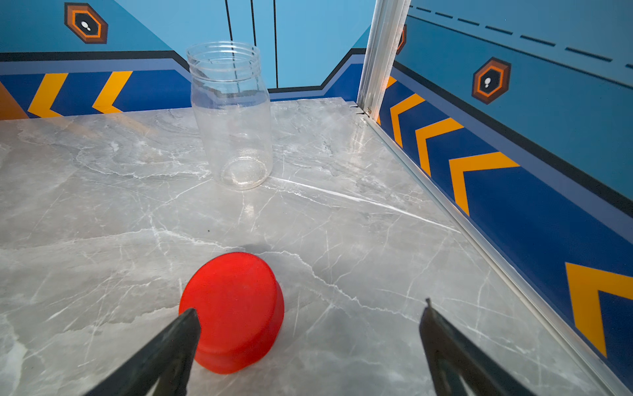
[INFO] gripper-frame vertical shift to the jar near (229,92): Up: 7 cm.
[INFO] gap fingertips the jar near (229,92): 18 cm.
